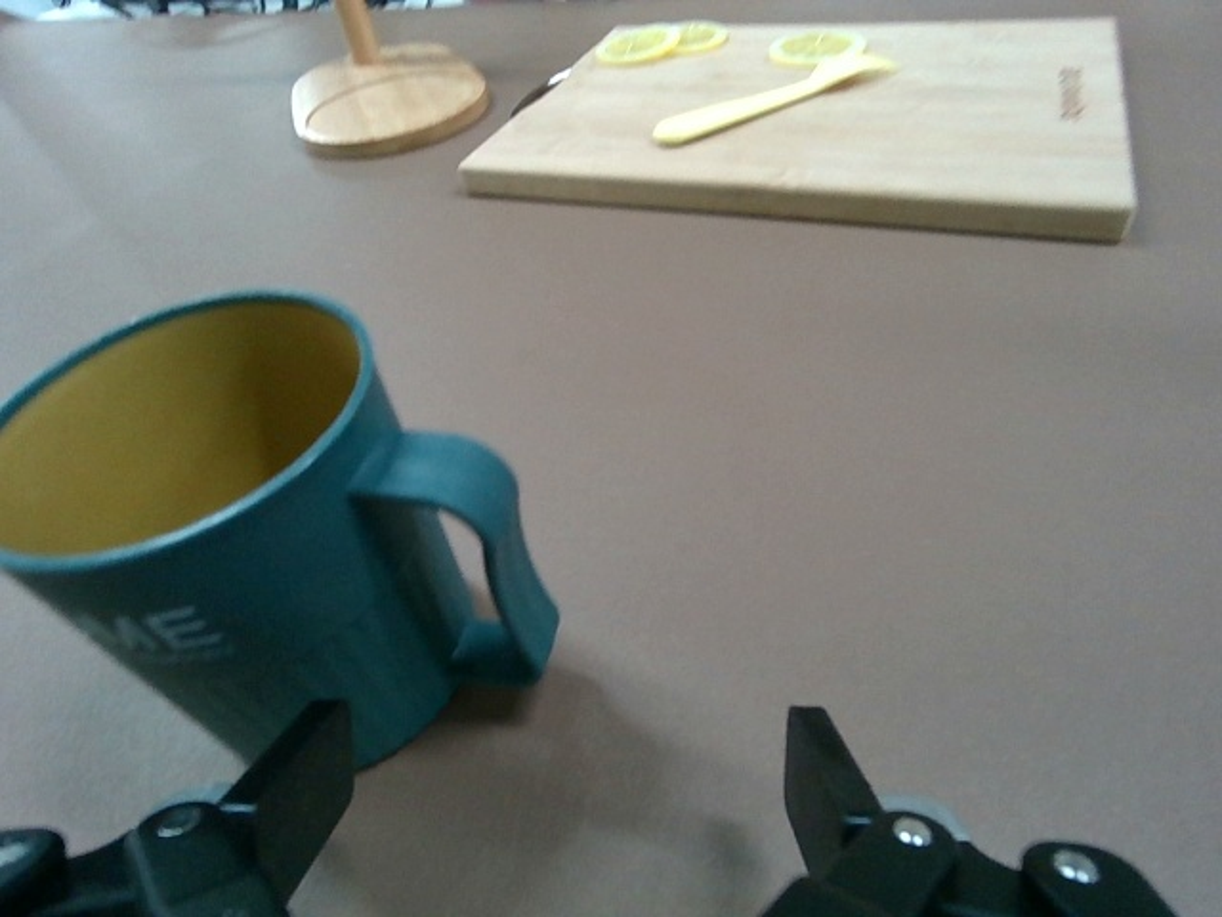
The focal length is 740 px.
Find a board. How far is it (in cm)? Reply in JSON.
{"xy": [820, 125], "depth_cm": 38.9}
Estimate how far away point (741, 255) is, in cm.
34.2
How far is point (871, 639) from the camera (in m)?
0.198
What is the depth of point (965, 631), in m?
0.196
